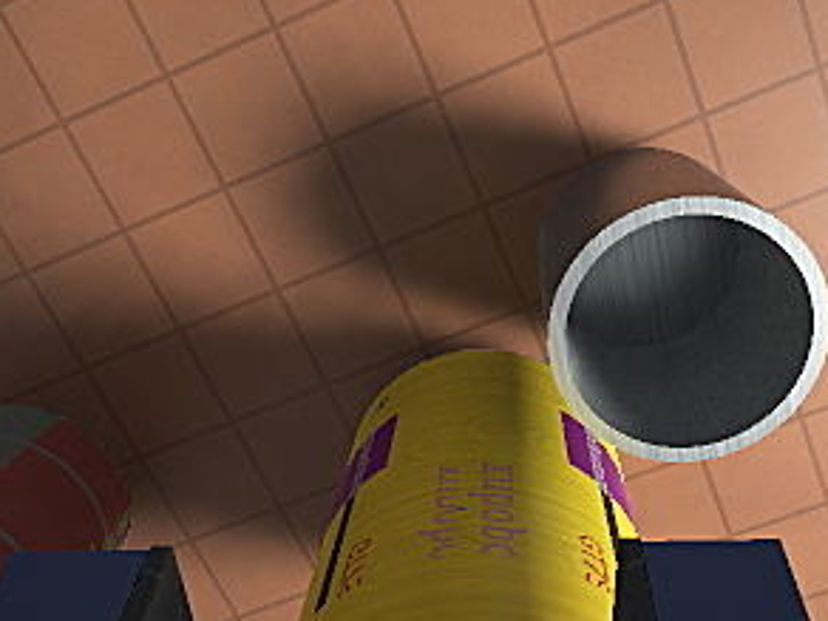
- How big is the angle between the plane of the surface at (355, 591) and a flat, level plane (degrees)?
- ~90 deg.
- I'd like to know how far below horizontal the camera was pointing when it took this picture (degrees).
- ~71 deg.
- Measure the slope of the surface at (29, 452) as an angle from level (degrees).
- ~90 deg.
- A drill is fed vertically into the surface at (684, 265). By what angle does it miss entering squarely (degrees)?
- ~0 deg.
